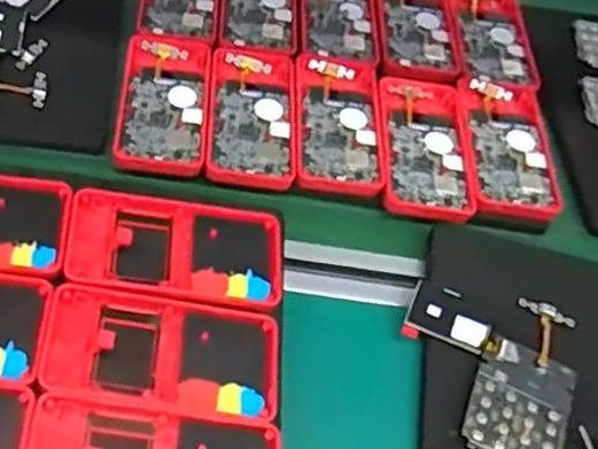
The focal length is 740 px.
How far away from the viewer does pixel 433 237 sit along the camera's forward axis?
525 millimetres

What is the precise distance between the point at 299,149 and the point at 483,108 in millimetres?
163

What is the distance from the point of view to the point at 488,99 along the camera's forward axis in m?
0.613

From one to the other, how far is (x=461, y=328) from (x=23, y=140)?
12.55 inches

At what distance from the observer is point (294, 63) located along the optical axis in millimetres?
589

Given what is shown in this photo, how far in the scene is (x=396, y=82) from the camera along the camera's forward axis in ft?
1.978

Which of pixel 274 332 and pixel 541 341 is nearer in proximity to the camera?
pixel 274 332

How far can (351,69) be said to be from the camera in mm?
600

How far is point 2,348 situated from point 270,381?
0.462 feet

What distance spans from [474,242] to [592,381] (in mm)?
112

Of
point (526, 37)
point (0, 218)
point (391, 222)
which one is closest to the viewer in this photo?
point (0, 218)

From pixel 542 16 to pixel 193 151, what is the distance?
0.376m

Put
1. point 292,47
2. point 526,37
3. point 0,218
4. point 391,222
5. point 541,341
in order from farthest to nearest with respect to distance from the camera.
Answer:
point 526,37, point 292,47, point 391,222, point 541,341, point 0,218

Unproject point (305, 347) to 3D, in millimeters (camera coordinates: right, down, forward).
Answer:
(3, 71, 434)

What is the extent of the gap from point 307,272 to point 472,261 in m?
0.117

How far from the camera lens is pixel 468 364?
18.34 inches

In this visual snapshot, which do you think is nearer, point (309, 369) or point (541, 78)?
point (309, 369)

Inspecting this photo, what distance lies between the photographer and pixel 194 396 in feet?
1.233

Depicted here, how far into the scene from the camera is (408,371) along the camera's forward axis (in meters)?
0.454

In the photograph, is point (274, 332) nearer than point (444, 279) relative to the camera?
Yes

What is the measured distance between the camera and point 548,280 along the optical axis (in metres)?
0.520

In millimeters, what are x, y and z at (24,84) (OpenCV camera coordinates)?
(-200, -103, 523)

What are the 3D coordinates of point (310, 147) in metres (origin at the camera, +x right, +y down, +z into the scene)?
(0.007, -0.054, 0.536)
